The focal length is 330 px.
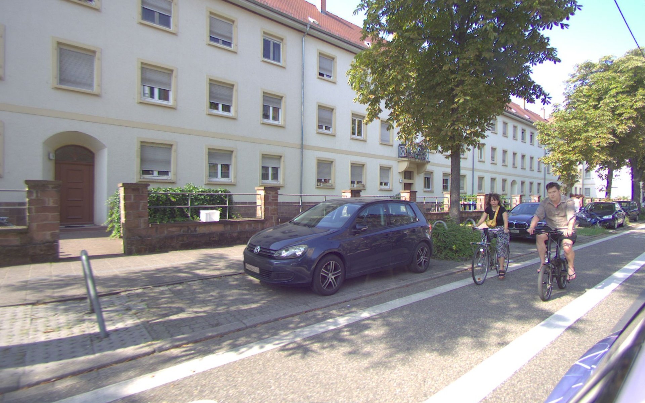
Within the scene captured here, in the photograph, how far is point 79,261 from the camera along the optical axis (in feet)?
22.1

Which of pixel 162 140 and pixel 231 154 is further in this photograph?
pixel 231 154

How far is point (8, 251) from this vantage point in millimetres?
6269

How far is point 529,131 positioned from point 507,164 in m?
7.46

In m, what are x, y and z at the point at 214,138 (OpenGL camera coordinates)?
(-4.67, 2.58, -15.09)

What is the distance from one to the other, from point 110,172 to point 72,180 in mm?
1368

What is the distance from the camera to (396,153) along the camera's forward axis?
23.4 metres

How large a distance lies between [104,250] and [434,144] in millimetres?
8949

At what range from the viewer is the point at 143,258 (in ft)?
23.4

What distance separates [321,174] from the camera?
760 inches

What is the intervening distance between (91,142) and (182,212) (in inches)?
251

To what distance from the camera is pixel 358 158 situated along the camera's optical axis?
21.0 metres

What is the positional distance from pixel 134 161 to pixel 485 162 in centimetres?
3027

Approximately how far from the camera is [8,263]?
20.6 ft

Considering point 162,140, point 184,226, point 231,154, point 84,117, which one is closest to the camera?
point 184,226

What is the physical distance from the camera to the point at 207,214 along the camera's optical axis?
8.71 m

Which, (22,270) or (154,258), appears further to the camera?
(154,258)

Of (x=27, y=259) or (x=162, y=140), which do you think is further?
(x=162, y=140)

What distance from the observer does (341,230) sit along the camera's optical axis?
215 inches

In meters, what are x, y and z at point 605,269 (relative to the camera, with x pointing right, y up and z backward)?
(6.17, -1.49, -7.15)

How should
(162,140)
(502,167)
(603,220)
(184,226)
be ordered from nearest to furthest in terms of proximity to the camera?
(184,226)
(162,140)
(603,220)
(502,167)

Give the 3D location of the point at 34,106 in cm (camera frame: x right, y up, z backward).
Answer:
(-948, 294, -1116)

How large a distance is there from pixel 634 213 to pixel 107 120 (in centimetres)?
3316
